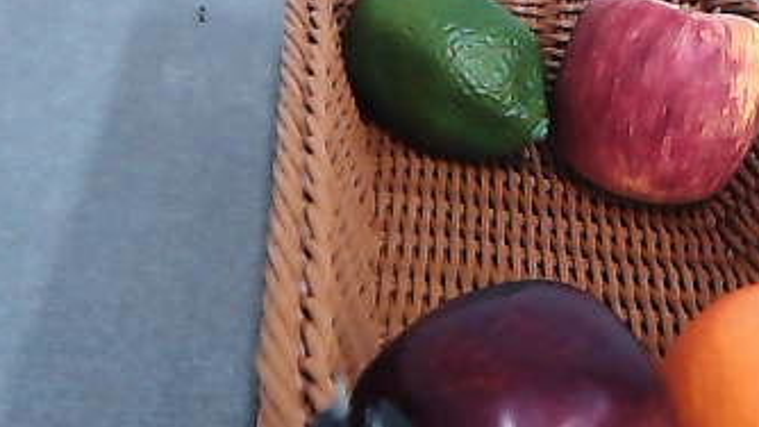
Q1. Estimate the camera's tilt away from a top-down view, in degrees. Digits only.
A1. 55

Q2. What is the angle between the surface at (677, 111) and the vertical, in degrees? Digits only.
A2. 17

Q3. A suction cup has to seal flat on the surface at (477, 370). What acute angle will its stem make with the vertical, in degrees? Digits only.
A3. 26

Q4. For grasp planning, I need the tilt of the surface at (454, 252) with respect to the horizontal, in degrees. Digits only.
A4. 1

